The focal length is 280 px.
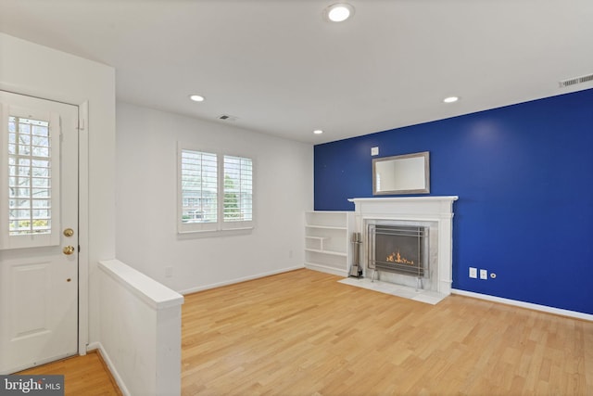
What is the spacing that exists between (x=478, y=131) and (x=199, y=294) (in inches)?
177

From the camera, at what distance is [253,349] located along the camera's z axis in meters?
2.51

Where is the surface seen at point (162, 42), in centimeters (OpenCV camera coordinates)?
(-104, -121, 220)

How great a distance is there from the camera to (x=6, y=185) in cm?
204

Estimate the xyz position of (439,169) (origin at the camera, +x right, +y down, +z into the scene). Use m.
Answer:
(2.15, -0.43, 4.27)

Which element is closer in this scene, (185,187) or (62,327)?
(62,327)

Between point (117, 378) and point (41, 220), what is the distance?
1.32m

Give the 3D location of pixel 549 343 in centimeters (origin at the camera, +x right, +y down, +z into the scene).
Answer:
(233, 134, 261)

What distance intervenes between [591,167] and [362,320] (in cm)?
301

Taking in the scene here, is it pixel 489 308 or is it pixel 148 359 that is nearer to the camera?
pixel 148 359

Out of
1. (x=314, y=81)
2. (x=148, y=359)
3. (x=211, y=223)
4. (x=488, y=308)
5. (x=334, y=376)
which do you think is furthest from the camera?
(x=211, y=223)

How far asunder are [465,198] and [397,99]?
1.75 metres

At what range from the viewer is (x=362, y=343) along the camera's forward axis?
2.61 meters

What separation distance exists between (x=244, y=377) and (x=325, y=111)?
3.15m

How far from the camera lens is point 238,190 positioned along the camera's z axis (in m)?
4.61

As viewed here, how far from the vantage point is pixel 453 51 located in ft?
7.59

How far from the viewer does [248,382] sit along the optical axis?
2045 millimetres

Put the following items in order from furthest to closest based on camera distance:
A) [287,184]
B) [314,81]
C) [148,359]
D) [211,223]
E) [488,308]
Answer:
[287,184], [211,223], [488,308], [314,81], [148,359]

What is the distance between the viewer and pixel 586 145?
10.3ft

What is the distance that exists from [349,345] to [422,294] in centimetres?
193

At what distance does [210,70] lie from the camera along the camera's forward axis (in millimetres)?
2668

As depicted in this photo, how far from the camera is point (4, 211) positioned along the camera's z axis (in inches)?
79.8

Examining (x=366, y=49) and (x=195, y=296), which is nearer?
(x=366, y=49)
